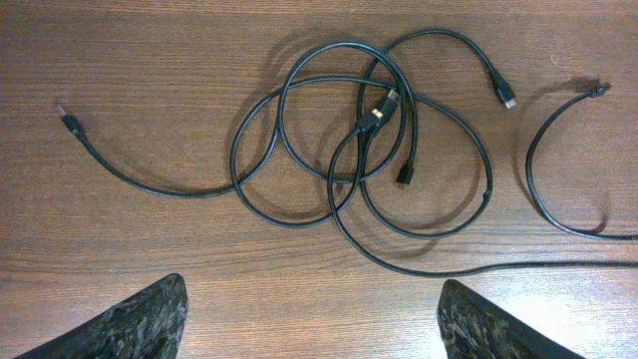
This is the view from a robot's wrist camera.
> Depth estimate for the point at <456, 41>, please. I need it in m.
0.366 m
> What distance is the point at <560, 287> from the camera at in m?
0.368 m
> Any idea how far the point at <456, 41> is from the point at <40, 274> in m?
0.505 m
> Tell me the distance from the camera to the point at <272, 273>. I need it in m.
0.341 m
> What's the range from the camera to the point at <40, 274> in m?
0.321 m
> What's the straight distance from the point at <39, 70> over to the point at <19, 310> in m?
0.242 m
